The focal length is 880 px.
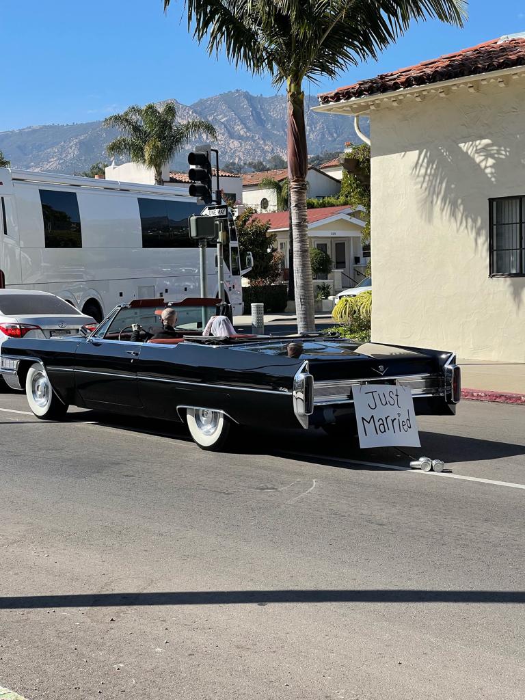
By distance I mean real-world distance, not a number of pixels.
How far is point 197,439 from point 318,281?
31.7m

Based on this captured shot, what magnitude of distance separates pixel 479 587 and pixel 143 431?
17.8ft

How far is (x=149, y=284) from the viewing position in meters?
23.6

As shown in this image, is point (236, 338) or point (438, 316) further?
point (438, 316)

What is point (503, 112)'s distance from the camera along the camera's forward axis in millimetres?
14789

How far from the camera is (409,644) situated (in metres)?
3.90

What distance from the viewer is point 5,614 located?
4.32 meters

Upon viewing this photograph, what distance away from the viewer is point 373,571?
4859 millimetres

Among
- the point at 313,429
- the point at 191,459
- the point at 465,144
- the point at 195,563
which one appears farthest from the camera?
the point at 465,144

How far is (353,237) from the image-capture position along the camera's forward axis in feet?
165

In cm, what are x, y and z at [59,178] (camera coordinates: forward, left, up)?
(2078, 481, 405)

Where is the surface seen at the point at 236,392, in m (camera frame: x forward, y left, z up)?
(7.62, 0.22, -0.37)

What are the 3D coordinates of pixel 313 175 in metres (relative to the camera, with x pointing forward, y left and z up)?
(68.81, -3.99, 13.67)

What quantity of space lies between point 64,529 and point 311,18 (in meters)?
12.1

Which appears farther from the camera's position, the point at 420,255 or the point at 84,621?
the point at 420,255

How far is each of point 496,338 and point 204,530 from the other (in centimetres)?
1069

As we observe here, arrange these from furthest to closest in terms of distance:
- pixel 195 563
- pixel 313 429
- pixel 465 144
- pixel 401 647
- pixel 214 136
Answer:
1. pixel 214 136
2. pixel 465 144
3. pixel 313 429
4. pixel 195 563
5. pixel 401 647

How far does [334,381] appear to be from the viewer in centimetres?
742

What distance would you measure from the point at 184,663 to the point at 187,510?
96.8 inches

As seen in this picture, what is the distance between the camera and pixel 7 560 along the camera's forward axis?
16.8ft

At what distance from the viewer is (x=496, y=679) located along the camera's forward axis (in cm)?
354

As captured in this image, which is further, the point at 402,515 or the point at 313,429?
the point at 313,429

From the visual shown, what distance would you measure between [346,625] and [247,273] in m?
33.8
